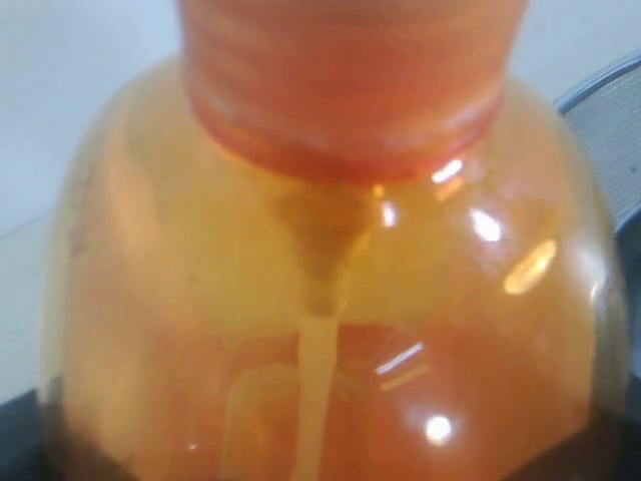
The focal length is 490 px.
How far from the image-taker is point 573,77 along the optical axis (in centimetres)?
33.8

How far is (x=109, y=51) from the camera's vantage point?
374 millimetres

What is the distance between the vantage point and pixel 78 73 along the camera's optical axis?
0.371m

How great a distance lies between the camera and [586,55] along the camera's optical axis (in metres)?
0.347

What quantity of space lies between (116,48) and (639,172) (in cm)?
35.0

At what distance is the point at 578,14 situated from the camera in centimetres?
37.7

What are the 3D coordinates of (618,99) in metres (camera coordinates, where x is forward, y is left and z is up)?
(0.221, -0.133, 0.052)

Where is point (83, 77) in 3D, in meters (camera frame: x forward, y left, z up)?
(0.374, 0.176, 0.105)

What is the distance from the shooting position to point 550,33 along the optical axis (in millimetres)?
377

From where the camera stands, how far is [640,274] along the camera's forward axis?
0.657 ft

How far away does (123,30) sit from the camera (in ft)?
1.222

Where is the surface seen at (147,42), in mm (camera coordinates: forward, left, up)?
(384, 132, 136)

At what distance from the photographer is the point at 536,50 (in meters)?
0.370
